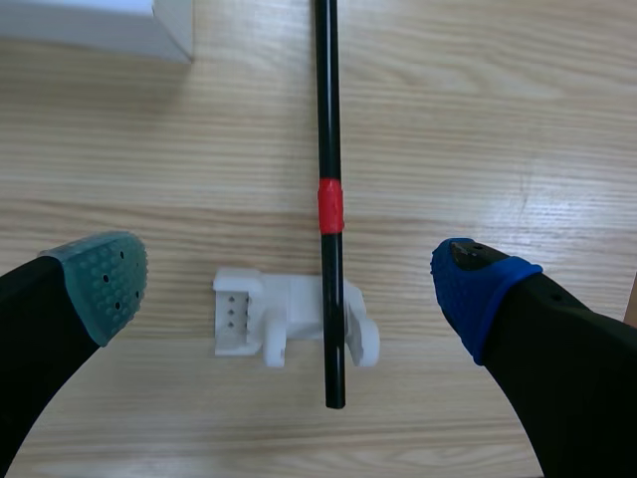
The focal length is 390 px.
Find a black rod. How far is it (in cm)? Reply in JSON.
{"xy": [327, 119], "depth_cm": 20.2}
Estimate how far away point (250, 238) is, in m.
0.234
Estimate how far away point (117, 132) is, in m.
0.209
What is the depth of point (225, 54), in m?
0.207
